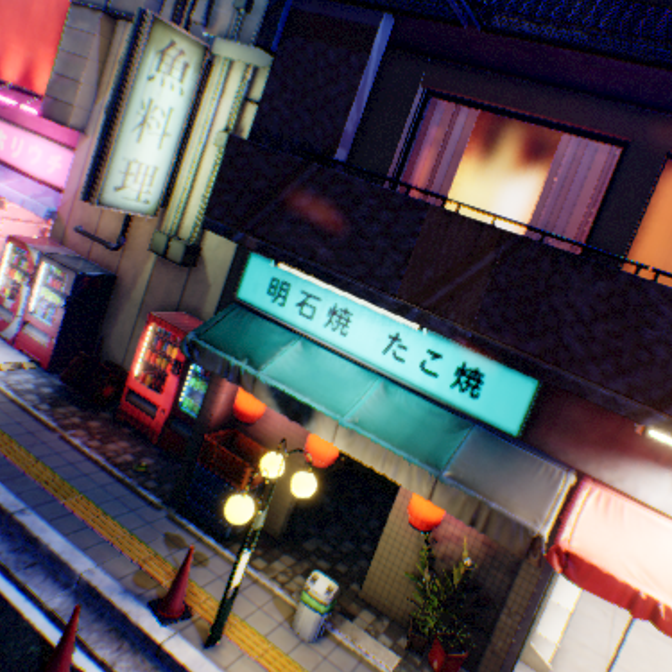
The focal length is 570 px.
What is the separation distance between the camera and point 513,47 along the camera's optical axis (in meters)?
5.74

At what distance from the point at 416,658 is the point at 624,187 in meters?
6.39

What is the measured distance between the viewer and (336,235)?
21.0 feet

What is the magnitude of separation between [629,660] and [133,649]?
7.23 m

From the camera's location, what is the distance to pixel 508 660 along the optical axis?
713 cm

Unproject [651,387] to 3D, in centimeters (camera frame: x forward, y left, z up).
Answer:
(480, -280, -45)

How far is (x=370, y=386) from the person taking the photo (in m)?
7.22

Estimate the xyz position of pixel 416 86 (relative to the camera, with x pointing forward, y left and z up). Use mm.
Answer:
(7242, -1079, 3294)

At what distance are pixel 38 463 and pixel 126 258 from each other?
15.4 feet

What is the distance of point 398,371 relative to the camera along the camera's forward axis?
717 centimetres

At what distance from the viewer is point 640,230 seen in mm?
6324

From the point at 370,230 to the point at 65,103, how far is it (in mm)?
9490

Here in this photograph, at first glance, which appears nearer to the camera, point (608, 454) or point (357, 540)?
point (608, 454)

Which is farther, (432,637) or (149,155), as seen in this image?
(149,155)

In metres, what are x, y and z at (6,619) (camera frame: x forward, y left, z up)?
(6.78, 3.40, -2.93)

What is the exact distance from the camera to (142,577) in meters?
7.58

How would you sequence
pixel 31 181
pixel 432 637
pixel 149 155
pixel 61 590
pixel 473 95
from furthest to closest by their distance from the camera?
pixel 31 181, pixel 149 155, pixel 432 637, pixel 61 590, pixel 473 95

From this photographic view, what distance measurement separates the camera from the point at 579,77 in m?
5.83

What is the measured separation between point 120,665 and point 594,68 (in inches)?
312

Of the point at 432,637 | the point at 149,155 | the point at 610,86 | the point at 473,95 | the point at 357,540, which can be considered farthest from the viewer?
the point at 149,155

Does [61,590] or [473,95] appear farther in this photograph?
[61,590]

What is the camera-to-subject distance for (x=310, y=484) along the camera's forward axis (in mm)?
6558

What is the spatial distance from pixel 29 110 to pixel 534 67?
43.1 feet
